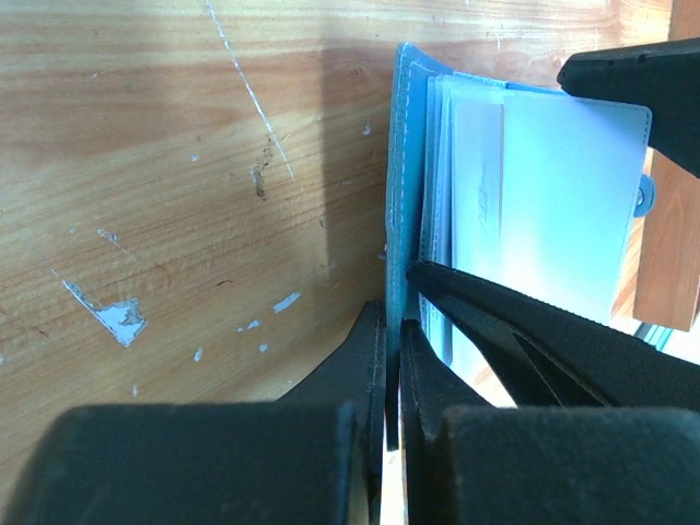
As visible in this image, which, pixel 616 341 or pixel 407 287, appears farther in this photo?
pixel 407 287

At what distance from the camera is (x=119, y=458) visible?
34 mm

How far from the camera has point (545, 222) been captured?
16.6cm

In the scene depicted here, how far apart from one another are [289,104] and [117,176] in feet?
0.144

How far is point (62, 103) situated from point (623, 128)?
0.152 metres

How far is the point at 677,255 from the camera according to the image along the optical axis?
380mm

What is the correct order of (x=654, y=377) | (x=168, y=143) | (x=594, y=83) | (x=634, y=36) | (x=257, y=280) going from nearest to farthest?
(x=654, y=377)
(x=168, y=143)
(x=257, y=280)
(x=594, y=83)
(x=634, y=36)

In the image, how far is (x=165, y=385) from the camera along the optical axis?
111 millimetres

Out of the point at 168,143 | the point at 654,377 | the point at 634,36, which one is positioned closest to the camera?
the point at 654,377

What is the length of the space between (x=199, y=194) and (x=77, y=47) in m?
0.034

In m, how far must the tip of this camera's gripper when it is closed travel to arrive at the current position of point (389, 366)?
0.034

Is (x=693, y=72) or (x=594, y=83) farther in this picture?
(x=594, y=83)

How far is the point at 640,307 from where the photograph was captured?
0.417 meters

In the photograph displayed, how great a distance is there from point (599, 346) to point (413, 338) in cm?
4.5

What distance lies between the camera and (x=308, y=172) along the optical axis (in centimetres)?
12.7

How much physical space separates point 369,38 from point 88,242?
89mm

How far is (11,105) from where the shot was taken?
0.083 m

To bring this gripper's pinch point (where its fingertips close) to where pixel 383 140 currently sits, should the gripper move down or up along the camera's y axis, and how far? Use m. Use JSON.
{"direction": "up", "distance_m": 0.057}

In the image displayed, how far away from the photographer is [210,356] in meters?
0.118

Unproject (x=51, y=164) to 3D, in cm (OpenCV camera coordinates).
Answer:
(-5.2, -1.7, 8.8)

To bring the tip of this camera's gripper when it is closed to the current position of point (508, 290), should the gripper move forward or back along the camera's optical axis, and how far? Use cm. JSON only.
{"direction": "back", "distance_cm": 4.3}

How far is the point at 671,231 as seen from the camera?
1.239 ft

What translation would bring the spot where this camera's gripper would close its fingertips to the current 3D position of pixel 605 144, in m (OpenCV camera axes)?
(0.070, -0.059, 0.001)

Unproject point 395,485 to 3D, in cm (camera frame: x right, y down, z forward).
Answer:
(1.8, 8.7, 18.2)

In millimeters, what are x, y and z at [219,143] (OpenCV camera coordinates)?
(-29, -26, 109)

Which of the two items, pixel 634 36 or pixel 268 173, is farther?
pixel 634 36

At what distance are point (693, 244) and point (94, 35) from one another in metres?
0.437
